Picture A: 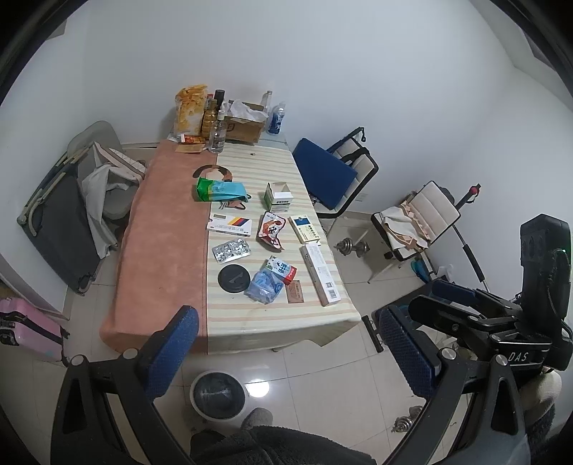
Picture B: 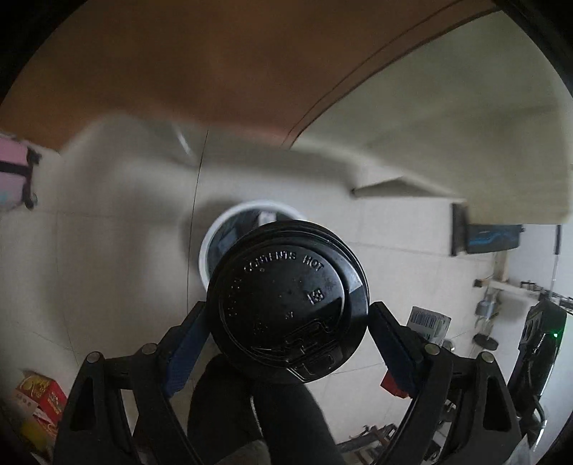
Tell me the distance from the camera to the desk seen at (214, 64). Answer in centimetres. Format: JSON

{"value_cm": 10.0}

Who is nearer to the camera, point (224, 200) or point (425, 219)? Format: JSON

{"value": "point (224, 200)"}

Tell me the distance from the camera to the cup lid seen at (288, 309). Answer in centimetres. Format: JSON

{"value_cm": 10.0}

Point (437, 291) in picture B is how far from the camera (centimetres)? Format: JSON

{"value_cm": 105.9}

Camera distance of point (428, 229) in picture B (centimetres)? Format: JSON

{"value_cm": 97.2}

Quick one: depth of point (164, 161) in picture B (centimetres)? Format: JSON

{"value_cm": 63.2}

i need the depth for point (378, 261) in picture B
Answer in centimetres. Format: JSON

{"value_cm": 90.1}

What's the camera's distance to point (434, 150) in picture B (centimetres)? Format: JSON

{"value_cm": 18.3}

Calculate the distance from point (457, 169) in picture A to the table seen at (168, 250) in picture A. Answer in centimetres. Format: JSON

{"value_cm": 246.2}

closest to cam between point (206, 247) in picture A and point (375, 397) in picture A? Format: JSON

{"value": "point (206, 247) in picture A"}

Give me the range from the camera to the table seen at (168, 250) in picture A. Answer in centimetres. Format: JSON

{"value_cm": 59.4}

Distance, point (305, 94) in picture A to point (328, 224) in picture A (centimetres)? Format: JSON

{"value_cm": 112.6}

